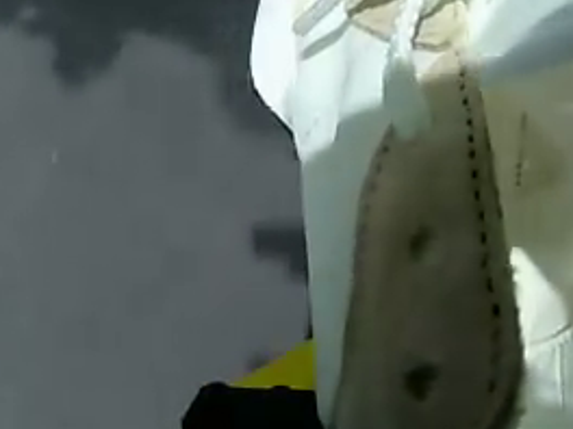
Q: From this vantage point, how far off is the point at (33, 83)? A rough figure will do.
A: The depth is 274 millimetres.
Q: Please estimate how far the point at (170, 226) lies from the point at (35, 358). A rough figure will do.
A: It's about 153 millimetres.
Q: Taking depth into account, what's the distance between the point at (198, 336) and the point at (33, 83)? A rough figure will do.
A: 200 millimetres or so.
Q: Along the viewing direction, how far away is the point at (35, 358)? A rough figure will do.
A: About 282 millimetres from the camera.
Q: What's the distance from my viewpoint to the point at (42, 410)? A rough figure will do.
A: Roughly 284 millimetres from the viewpoint.
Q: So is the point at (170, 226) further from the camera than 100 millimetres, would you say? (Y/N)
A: Y.
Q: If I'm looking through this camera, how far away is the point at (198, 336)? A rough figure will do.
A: Approximately 255 millimetres.
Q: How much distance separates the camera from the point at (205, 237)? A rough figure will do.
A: It's about 251 millimetres away.
